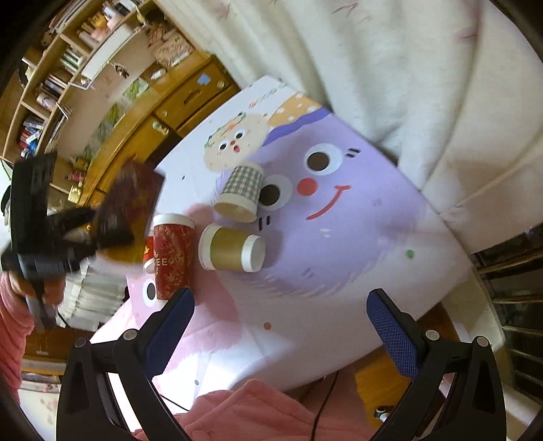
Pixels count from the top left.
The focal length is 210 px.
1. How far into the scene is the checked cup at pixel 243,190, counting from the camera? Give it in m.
0.315
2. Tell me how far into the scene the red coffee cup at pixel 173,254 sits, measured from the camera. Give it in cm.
33.5
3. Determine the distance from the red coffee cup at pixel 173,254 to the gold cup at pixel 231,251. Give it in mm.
127
